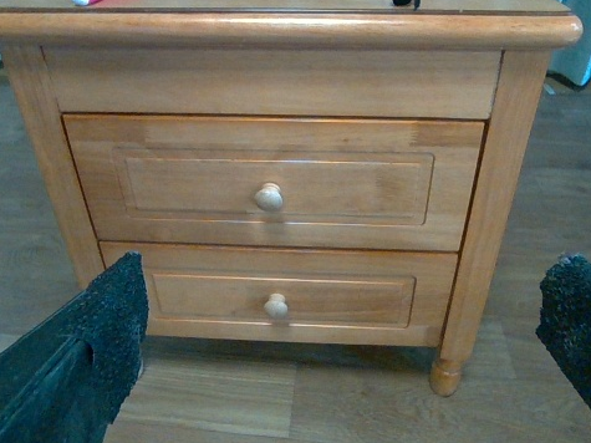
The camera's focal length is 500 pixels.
* **the knob at (268,199) observed depth (cm):** 44.3
* **length (the top drawer at (365,82)) (cm):** 36.7
* **depth of the top drawer at (365,82) (cm):** 39.9
